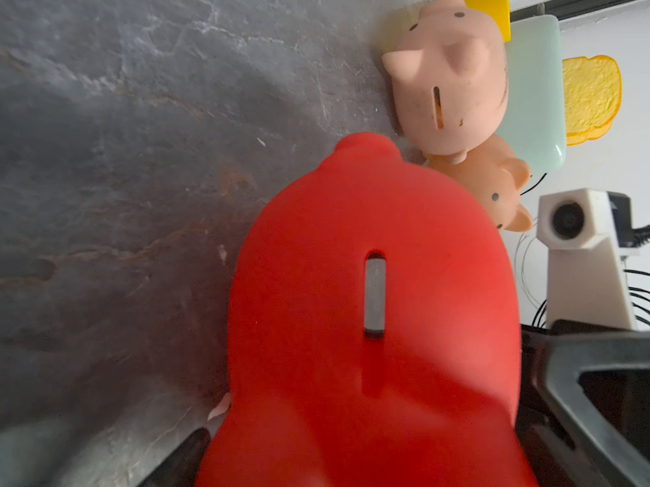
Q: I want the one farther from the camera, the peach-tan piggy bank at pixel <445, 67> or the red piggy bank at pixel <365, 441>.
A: The peach-tan piggy bank.
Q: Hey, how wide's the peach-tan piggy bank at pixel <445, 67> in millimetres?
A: Approx. 103 millimetres.
